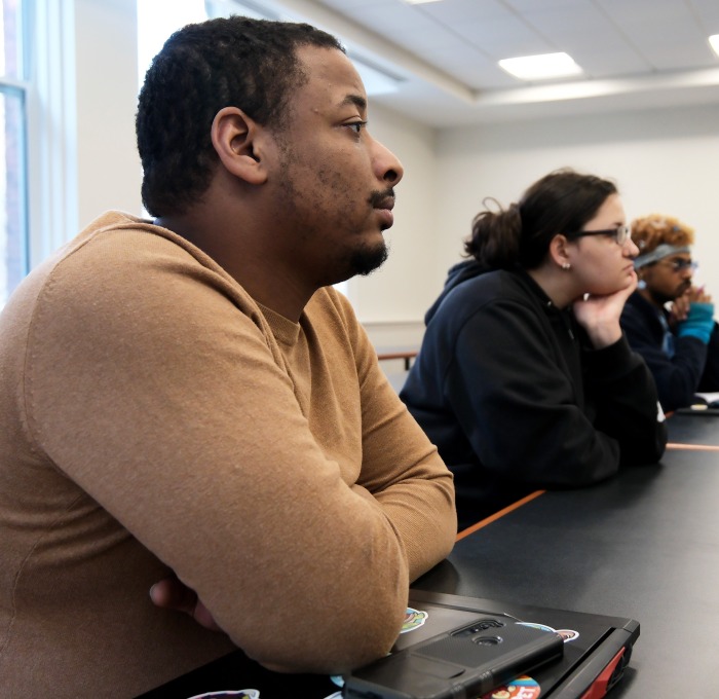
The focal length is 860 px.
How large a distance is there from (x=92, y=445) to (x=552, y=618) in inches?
18.3

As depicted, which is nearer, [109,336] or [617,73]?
[109,336]

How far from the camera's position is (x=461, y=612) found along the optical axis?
33.4 inches

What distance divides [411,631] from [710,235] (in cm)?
714

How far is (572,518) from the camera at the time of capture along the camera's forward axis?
1.39 metres

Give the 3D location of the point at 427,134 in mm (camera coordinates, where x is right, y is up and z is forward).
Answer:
(651, 2051, 8219)

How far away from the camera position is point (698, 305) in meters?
3.47

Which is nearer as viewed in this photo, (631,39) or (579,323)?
(579,323)

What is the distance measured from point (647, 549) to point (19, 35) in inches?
157

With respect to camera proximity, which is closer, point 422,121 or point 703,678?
point 703,678

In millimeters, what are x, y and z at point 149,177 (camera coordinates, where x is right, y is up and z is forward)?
(-242, 199, 995)

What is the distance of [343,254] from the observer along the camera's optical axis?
101cm

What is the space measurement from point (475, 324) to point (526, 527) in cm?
60

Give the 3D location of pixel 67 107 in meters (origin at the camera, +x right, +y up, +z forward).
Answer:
(-1.42, 1.17, 4.18)

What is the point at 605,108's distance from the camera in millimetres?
7484

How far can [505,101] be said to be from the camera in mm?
7301

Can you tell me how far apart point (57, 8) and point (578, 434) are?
3.50 m

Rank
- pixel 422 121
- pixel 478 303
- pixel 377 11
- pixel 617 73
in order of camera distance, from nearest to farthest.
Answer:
1. pixel 478 303
2. pixel 377 11
3. pixel 617 73
4. pixel 422 121

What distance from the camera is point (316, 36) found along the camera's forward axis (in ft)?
3.33

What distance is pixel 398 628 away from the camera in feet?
2.42

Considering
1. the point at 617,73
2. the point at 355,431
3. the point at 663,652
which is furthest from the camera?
the point at 617,73

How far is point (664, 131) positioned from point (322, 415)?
7.17 metres

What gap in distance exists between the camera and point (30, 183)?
420 cm
